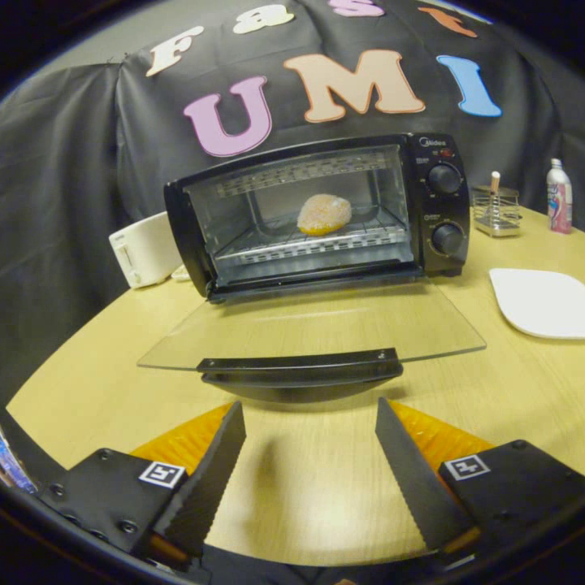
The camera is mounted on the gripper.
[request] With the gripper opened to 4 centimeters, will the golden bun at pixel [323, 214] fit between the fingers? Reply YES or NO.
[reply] NO
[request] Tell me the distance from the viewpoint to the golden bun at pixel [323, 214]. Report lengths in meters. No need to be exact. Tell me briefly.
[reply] The camera sees the golden bun at pixel [323, 214] at a depth of 0.32 meters.
